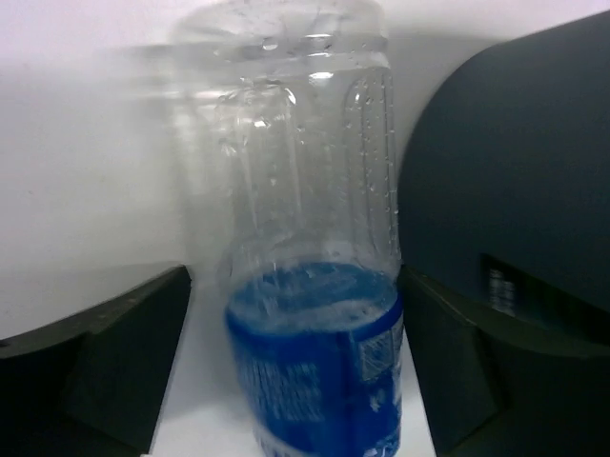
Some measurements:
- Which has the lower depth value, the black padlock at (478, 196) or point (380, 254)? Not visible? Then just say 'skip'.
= skip
- Locate the short blue-labelled bottle and estimate the distance from the camera (centimetres). Not visible? Then just say 'skip'.
= (315, 382), 12 centimetres
- Looking at this photo, what's the depth of point (529, 35) (centimetres)?
= 16
